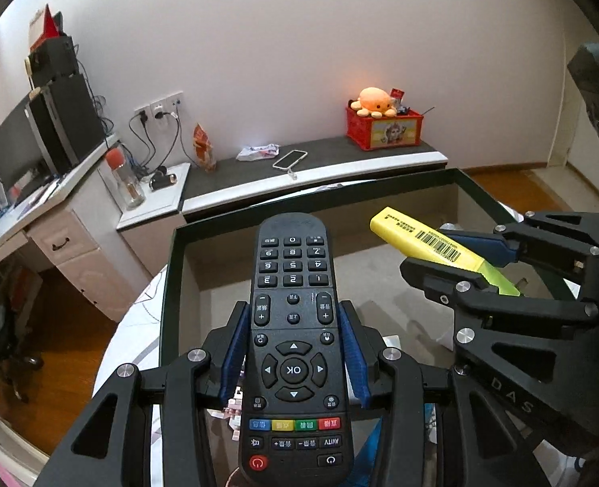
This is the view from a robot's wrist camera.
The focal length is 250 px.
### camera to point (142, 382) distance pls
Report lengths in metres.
roughly 0.06 m

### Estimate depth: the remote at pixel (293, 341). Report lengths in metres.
roughly 0.10 m

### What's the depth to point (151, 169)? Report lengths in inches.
roughly 39 in

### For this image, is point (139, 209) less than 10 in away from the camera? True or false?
false

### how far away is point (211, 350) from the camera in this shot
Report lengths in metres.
roughly 0.08 m

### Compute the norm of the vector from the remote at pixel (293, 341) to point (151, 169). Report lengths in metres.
roughly 1.21 m

